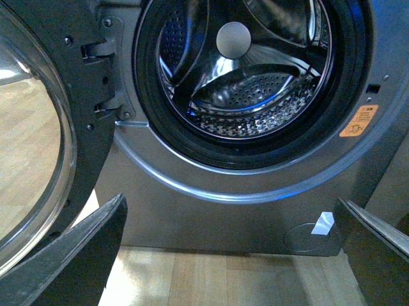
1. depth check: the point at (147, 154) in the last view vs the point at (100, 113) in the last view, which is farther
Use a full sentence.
Comparing the point at (100, 113) in the last view and the point at (147, 154) in the last view, the more distant object is the point at (147, 154) in the last view.
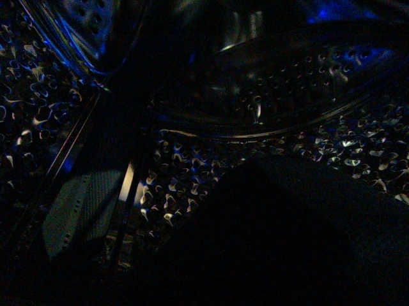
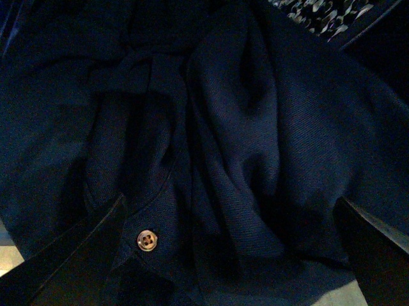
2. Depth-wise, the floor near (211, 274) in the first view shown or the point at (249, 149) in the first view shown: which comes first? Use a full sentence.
Of the floor near (211, 274) in the first view shown and the point at (249, 149) in the first view shown, the shallower in depth is the point at (249, 149) in the first view shown.
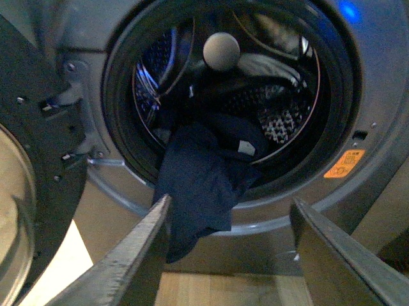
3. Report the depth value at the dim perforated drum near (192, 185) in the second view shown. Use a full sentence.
The z-distance from the camera to the dim perforated drum near (192, 185) in the second view shown is 35.5 cm.
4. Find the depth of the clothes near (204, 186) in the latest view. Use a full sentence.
Relative to the camera, the clothes near (204, 186) in the latest view sits at a depth of 49.3 cm.
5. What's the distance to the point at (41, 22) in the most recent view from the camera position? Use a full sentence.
The estimated depth of the point at (41, 22) in the most recent view from the camera is 31.3 cm.
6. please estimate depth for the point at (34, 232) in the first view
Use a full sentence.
The point at (34, 232) in the first view has a depth from the camera of 31.2 cm.
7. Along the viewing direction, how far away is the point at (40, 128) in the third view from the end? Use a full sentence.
The estimated depth of the point at (40, 128) in the third view from the end from the camera is 26.1 cm.
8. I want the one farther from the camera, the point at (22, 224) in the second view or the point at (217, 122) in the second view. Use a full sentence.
Seen from the camera, of the point at (22, 224) in the second view and the point at (217, 122) in the second view the further one is the point at (217, 122) in the second view.
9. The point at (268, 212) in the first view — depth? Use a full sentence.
The distance from the camera to the point at (268, 212) in the first view is 59.0 cm.
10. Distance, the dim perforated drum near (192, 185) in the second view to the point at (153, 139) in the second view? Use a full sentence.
The dim perforated drum near (192, 185) in the second view and the point at (153, 139) in the second view sit about 10.0 cm from each other.
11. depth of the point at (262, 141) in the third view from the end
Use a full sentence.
The point at (262, 141) in the third view from the end has a depth from the camera of 42.7 cm.
